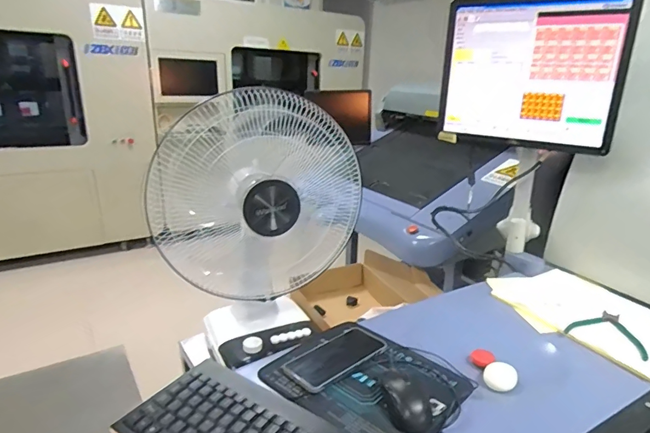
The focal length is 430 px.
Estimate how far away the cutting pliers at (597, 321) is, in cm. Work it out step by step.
Edges: (562, 330), (648, 359)
Real span across the view: about 16.6 cm
Span in pixels = sqrt((648 - 562)^2 + (359 - 330)^2) = 91 px
Distance = focal length * real span / span in pixels = 430 * 16.6 / 91 = 78.4 cm
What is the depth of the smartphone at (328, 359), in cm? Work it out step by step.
Edges: (294, 382), (375, 336)
Real span across the view: about 14.4 cm
Span in pixels = sqrt((375 - 294)^2 + (382 - 336)^2) = 93 px
Distance = focal length * real span / span in pixels = 430 * 14.4 / 93 = 66.6 cm
